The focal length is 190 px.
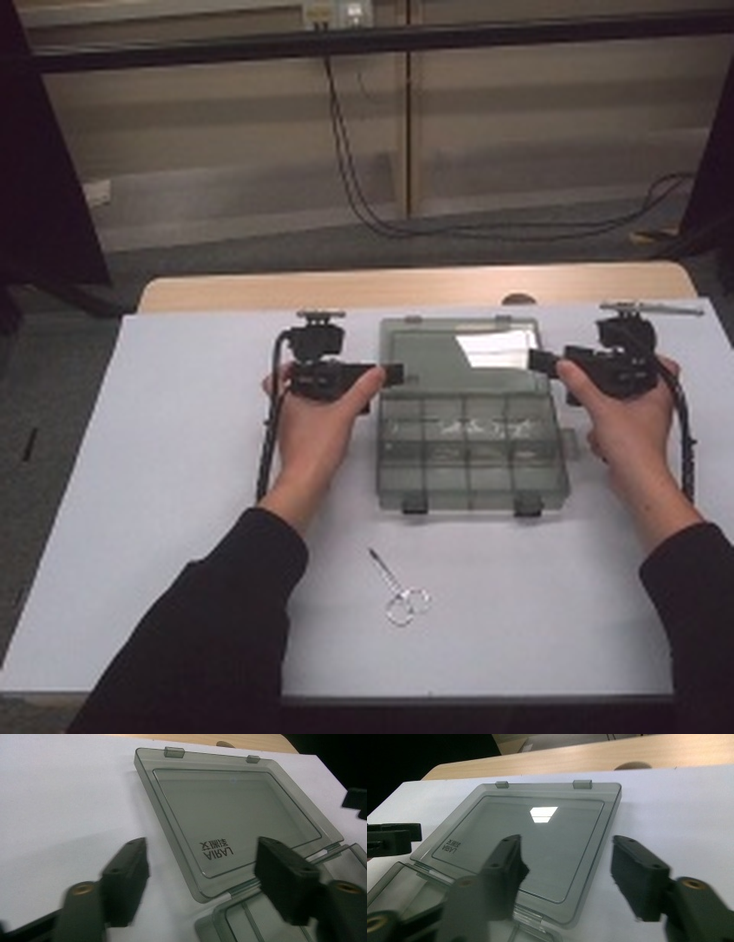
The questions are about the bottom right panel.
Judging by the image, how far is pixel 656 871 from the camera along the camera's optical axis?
6.8 centimetres

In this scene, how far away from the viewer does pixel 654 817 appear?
0.168 meters

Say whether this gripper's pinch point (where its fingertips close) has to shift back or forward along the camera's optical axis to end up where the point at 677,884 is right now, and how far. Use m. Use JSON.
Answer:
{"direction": "back", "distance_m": 0.045}

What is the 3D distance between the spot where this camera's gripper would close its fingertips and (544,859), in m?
0.073

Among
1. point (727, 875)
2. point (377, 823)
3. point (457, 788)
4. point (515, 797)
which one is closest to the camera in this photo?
point (727, 875)

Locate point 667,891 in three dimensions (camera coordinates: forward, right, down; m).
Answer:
(0.069, 0.043, 0.020)

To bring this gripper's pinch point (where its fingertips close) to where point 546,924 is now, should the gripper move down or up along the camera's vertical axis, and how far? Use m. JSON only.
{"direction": "down", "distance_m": 0.058}

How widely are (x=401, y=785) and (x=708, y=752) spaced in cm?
60.7

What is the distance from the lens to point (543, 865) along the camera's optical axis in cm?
17.9

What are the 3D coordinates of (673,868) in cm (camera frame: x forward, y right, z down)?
(13.7, 9.1, 2.3)

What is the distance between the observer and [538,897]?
6.30 inches

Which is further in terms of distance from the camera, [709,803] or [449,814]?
[449,814]

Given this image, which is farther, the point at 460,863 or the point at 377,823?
the point at 377,823

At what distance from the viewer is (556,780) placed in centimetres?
25.1

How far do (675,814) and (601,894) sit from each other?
0.317 feet

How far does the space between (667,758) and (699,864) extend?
0.165 m

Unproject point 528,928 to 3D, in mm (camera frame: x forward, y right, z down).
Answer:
(147, -17, 71)

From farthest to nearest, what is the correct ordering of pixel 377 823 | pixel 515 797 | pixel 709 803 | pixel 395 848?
pixel 377 823, pixel 515 797, pixel 395 848, pixel 709 803

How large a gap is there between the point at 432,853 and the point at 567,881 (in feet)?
0.646

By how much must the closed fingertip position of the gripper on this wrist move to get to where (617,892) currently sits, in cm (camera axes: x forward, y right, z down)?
(2.9, 4.2, 3.5)

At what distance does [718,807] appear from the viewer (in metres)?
0.152

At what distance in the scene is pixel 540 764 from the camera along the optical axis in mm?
335

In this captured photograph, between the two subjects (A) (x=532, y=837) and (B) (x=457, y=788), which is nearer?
(A) (x=532, y=837)

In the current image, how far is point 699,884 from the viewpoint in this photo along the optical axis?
66mm

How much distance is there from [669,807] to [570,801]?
0.098 metres

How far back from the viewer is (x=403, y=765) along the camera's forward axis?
783 millimetres
